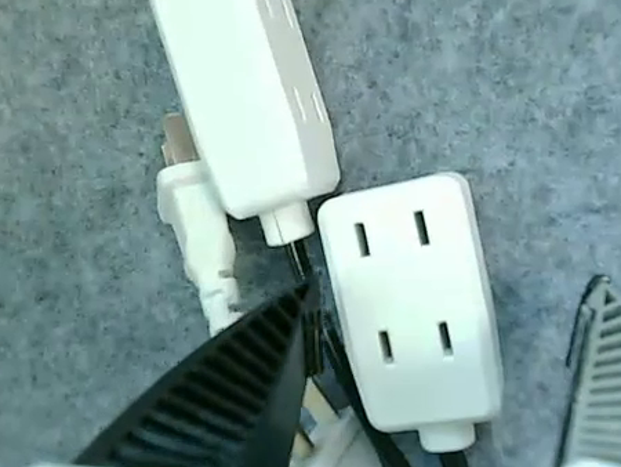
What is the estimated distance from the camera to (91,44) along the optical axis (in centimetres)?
15.8

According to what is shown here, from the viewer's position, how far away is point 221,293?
0.131m

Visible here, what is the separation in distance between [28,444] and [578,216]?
153mm

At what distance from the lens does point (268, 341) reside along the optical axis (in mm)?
112

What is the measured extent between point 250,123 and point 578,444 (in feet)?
0.253

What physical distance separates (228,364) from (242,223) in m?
0.053

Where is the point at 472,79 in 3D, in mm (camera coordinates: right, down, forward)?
(35, -33, 130)

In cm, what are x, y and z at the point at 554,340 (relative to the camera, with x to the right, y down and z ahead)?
(5.2, 2.3, 13.0)

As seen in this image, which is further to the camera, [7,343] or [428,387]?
[7,343]

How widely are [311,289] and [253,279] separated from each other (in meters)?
0.027

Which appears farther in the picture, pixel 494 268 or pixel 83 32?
pixel 83 32

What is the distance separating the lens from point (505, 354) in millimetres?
134

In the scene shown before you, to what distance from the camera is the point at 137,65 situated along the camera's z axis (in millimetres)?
154

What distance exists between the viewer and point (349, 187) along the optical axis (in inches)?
5.54

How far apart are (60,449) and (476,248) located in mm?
125

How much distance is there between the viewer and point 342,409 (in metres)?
0.142

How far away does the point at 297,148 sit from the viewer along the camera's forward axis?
0.388 feet

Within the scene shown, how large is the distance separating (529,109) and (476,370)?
0.055m

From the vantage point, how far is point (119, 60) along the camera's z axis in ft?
0.511

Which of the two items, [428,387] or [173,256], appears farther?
[173,256]

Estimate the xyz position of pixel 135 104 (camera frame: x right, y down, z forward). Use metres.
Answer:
(-0.043, -0.032, 0.156)
